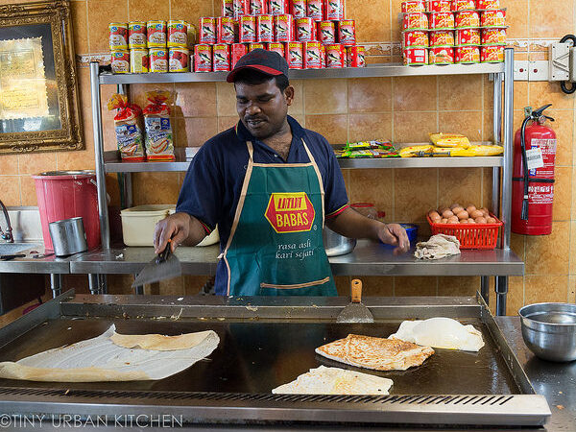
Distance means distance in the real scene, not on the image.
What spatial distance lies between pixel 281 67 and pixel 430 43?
124cm

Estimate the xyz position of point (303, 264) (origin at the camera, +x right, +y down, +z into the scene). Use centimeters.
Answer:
(6, 20, 240)

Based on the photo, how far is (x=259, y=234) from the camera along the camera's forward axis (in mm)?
2359

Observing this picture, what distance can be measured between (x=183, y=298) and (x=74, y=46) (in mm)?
2415

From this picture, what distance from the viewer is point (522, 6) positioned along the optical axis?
3.41 metres

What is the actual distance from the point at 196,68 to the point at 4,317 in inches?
86.8

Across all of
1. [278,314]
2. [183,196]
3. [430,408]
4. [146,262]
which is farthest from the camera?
[146,262]

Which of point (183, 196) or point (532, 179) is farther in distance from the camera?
point (532, 179)

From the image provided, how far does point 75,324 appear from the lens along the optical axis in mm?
1903

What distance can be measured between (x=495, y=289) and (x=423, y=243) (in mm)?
473

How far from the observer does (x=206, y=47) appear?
3254mm

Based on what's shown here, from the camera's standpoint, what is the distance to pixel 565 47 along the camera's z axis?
11.0 ft

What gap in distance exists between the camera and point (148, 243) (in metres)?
3.54

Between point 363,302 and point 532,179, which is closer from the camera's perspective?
point 363,302

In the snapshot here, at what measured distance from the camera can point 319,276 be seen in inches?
96.5

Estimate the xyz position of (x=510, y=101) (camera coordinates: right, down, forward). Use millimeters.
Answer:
(1218, -629, 3211)

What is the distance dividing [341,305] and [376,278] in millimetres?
1826

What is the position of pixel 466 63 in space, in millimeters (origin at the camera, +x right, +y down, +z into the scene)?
(954, -816, 3139)

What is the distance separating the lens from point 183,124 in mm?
3741

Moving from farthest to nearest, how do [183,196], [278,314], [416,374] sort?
1. [183,196]
2. [278,314]
3. [416,374]

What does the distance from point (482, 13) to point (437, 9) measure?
0.78 feet

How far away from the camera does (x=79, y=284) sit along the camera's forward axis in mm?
3969
